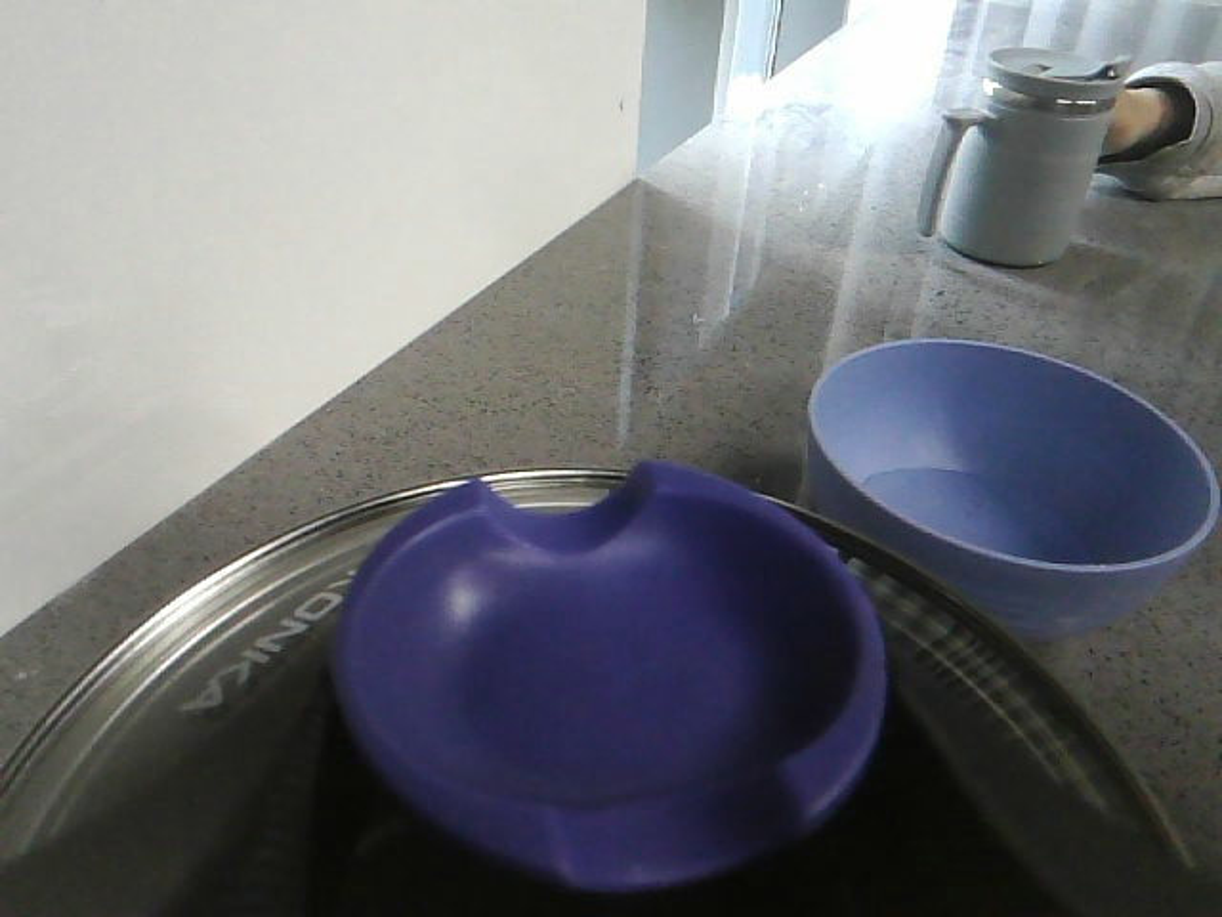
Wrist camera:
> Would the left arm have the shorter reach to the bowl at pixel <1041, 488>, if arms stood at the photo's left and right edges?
No
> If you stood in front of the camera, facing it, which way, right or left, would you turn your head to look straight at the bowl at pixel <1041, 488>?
Left
